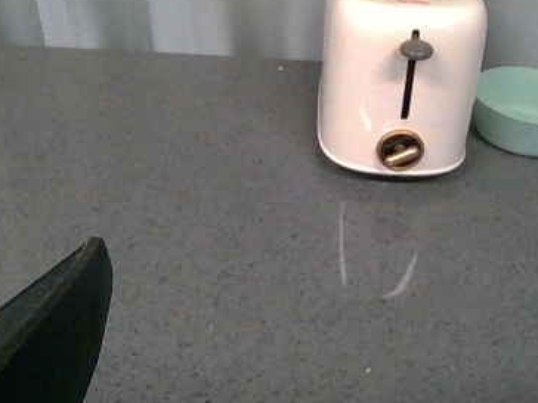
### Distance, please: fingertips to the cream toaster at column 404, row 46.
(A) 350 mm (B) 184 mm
(A)

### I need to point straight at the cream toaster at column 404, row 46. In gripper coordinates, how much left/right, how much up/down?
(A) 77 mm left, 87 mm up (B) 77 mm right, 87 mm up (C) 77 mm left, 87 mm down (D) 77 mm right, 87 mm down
(D)

